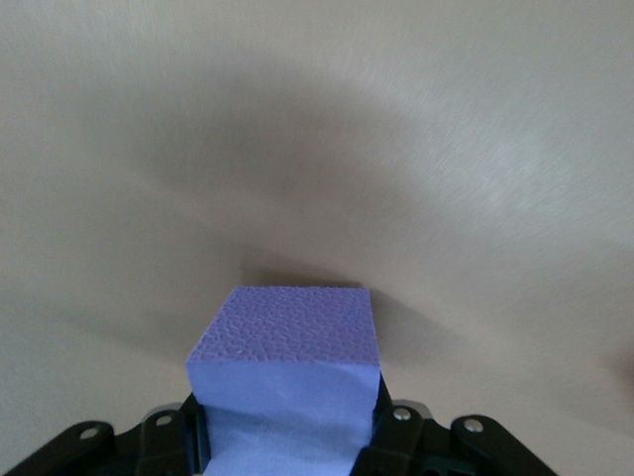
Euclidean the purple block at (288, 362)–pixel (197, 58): 5 inches
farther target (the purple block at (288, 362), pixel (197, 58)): Pixel (197, 58)
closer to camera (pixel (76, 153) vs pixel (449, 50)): Pixel (449, 50)
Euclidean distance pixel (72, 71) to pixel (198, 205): 3 inches
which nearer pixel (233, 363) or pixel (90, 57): Pixel (233, 363)
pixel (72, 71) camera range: 6 inches
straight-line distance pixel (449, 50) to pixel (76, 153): 6 inches
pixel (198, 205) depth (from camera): 7 inches
